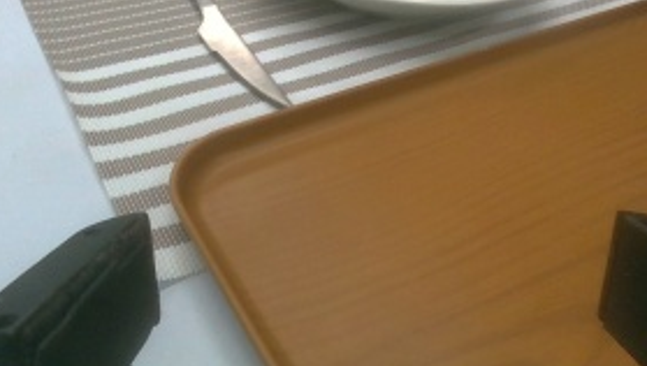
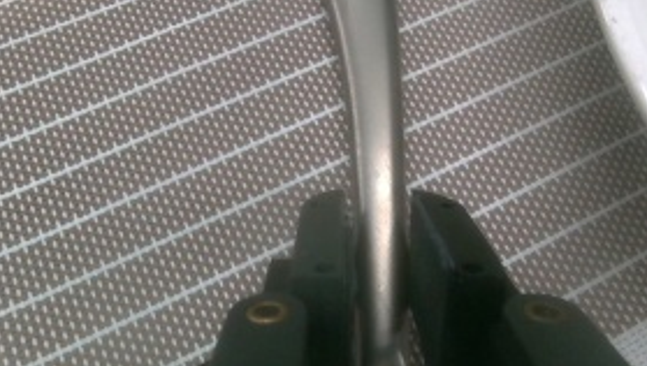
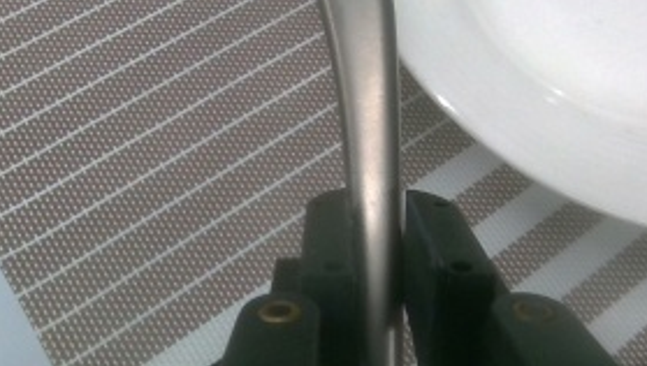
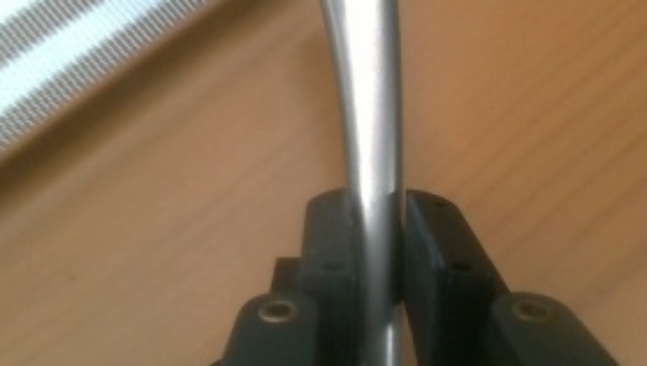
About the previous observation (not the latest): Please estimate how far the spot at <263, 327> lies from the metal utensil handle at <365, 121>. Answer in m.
0.044
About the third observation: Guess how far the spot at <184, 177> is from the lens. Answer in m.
0.161
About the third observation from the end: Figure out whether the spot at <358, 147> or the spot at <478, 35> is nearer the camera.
spot at <358, 147>
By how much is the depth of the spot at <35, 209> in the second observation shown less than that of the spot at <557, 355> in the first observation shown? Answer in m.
0.051
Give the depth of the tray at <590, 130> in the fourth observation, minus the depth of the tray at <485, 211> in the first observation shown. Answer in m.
-0.062
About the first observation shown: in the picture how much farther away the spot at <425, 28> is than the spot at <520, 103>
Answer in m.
0.057
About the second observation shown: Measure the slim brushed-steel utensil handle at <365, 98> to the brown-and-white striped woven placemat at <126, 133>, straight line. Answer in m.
0.056
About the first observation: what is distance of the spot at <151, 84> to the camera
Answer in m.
0.260
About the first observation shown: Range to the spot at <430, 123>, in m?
0.246
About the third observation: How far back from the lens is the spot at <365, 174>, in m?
0.091
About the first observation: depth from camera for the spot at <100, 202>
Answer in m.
0.202
